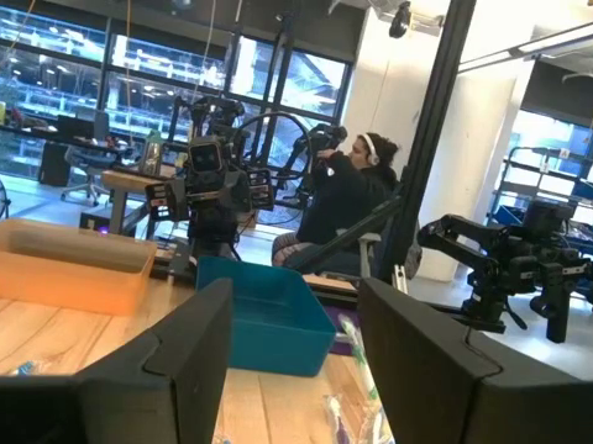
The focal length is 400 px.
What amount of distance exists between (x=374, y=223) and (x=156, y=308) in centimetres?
43.6

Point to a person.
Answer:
(355, 185)

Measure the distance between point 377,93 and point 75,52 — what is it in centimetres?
337.3

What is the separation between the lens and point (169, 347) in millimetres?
64

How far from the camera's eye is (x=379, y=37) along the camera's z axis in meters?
4.740

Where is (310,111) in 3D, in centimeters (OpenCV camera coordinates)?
(16.1, -134.1, 490.0)

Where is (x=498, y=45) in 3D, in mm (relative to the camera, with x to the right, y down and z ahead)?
(1873, -1653, 3873)

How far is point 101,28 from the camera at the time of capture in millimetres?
4058

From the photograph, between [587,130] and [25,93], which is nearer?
[25,93]

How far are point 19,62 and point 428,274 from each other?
16.375 feet

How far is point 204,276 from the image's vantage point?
26.86 inches

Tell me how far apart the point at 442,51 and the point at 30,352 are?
795mm

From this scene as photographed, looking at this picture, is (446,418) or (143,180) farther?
(143,180)

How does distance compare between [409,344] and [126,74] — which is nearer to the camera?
[409,344]

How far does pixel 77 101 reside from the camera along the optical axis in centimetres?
410.5

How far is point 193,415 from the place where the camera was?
65 millimetres

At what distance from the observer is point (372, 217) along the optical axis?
31.32 inches

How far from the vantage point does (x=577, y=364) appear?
329.9 cm
